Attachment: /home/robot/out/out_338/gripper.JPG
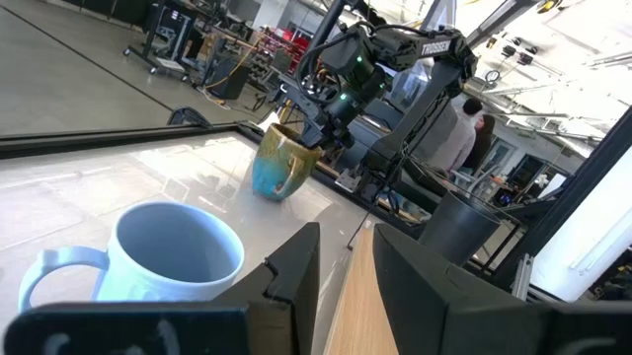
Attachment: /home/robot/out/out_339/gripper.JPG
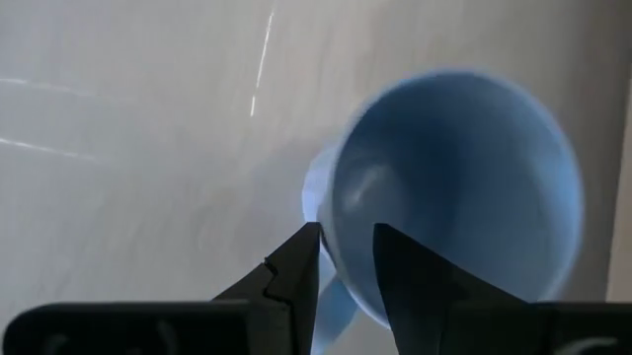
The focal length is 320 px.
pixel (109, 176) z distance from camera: 17.2 centimetres.
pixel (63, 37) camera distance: 17.1 centimetres.
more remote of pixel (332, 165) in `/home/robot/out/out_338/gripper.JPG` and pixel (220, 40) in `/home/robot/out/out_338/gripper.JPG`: Pixel (220, 40) in `/home/robot/out/out_338/gripper.JPG`.
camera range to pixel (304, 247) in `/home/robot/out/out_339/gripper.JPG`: 8.4 centimetres.
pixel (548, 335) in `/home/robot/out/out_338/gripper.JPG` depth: 3.6 centimetres.
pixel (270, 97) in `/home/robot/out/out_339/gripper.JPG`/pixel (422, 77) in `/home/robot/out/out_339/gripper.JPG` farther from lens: Pixel (270, 97) in `/home/robot/out/out_339/gripper.JPG`.
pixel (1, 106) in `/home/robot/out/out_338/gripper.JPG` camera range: 169.8 centimetres.
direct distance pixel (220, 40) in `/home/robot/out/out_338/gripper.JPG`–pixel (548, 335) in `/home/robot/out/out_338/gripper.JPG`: 383.1 centimetres.
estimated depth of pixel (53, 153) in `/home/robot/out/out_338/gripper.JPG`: 33.0 centimetres.
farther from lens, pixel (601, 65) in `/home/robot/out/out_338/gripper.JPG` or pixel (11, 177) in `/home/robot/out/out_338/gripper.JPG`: Pixel (601, 65) in `/home/robot/out/out_338/gripper.JPG`.
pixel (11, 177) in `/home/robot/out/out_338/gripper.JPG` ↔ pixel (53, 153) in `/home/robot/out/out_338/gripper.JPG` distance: 6.3 centimetres.
